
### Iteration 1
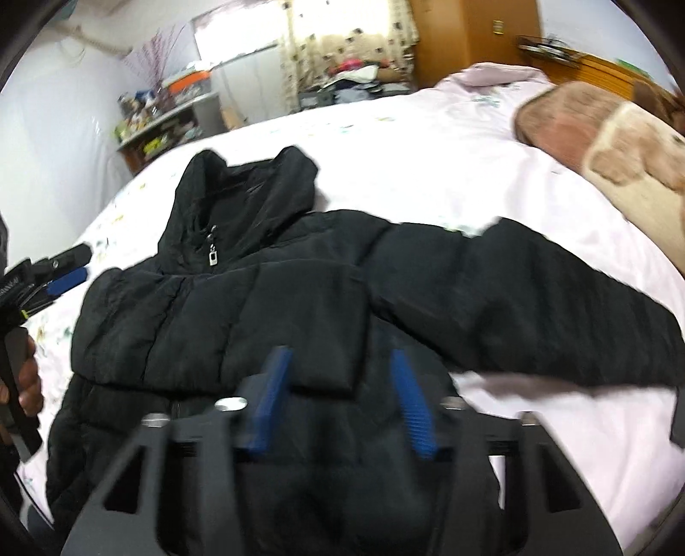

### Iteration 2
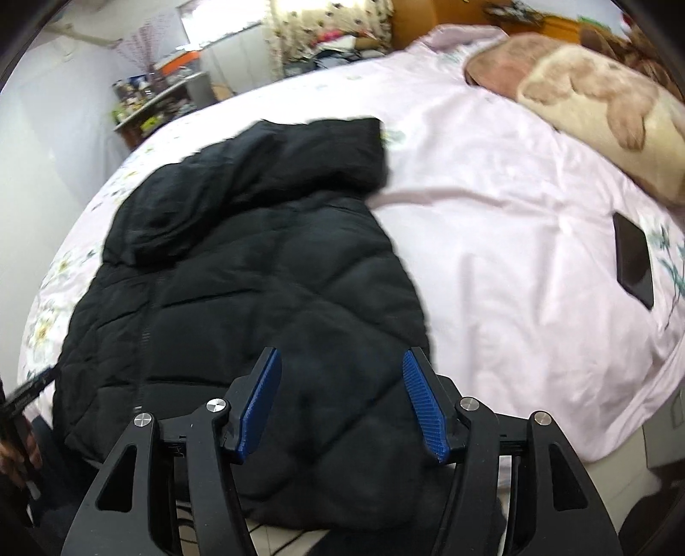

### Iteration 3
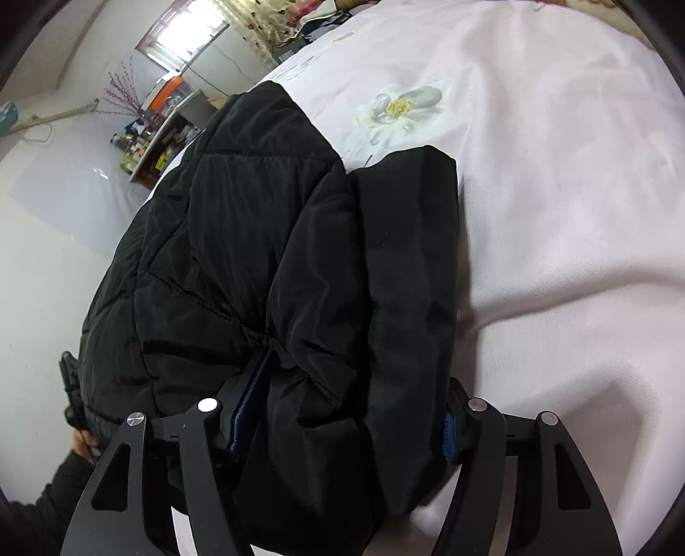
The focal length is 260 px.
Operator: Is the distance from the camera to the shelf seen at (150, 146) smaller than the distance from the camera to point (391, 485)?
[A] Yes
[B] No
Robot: B
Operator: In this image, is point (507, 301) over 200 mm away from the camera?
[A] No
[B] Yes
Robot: A
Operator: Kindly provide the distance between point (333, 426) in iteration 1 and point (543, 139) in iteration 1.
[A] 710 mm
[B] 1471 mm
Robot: A
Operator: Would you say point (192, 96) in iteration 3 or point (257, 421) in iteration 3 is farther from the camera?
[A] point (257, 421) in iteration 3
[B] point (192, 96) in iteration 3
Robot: B
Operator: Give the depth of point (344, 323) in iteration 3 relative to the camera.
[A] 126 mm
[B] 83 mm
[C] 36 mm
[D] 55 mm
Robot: B
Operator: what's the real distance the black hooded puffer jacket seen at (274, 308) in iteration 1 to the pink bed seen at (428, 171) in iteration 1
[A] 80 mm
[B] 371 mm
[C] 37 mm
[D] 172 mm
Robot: B
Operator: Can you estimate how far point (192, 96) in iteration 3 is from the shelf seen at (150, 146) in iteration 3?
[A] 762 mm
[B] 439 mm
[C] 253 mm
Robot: B
